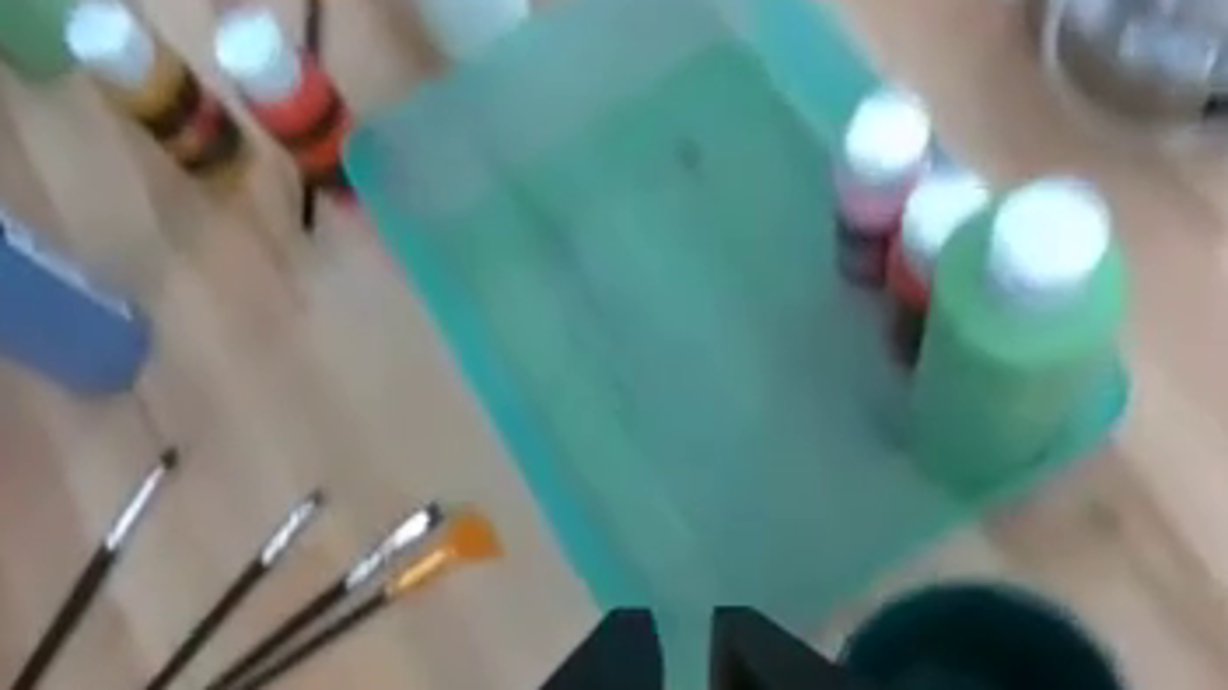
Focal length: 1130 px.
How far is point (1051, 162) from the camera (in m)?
0.451
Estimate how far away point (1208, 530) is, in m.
0.403
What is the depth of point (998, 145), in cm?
45.7
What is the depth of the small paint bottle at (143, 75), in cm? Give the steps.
Physical span ≈ 9.9 cm
Edge pixels: (74, 6), (240, 172)
Apparent span = √((240 − 74)² + (172 − 6)²) = 235 px
Distance from the camera = focal length × physical span ÷ apparent span = 1130 × 9.9 ÷ 235 = 47.6 cm
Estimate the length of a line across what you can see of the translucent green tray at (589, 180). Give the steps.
Physical span ≈ 25.2 cm
Edge pixels: (547, 11), (903, 556)
Apparent span = √((903 − 547)² + (556 − 11)²) = 651 px
